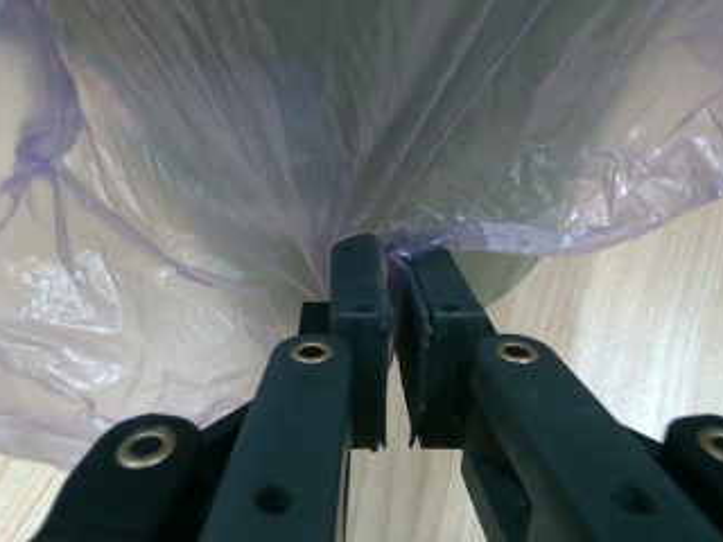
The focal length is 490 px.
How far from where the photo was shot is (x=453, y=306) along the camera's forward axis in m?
0.08

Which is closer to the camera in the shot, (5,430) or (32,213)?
(5,430)

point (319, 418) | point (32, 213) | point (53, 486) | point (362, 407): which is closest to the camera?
point (319, 418)

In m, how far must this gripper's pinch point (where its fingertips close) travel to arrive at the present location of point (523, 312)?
0.09

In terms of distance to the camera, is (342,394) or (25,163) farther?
(25,163)

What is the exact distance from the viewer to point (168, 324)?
7.17 inches

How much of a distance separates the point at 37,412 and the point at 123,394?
33 mm

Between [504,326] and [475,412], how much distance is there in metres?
0.11

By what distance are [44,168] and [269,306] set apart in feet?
0.38

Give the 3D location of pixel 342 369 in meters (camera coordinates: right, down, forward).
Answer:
(-0.003, 0.014, 0.071)

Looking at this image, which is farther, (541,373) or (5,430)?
(5,430)

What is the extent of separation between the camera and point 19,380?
0.18m

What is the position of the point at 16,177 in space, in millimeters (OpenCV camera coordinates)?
(-145, -40, 202)

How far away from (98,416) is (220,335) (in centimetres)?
5.2

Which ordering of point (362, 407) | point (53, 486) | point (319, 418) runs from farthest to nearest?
point (53, 486) → point (362, 407) → point (319, 418)

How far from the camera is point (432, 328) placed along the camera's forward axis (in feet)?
0.27

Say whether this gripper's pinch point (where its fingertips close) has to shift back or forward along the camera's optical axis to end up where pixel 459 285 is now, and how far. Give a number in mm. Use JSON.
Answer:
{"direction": "back", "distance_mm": 23}

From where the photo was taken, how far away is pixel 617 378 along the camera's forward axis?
6.61 inches

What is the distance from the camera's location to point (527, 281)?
0.632ft

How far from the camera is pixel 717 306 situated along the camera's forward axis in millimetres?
179

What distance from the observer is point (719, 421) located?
6.2 centimetres

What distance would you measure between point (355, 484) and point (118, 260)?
121 mm

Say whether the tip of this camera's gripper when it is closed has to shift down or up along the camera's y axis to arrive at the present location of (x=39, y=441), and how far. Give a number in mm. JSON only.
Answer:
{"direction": "down", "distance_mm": 54}

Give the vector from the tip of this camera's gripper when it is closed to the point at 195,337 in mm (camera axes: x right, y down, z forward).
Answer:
(-68, 17, 66)

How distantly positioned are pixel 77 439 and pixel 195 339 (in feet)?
0.18

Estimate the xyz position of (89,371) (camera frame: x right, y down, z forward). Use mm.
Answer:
(-102, 38, 179)

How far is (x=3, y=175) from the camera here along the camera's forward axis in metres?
0.20
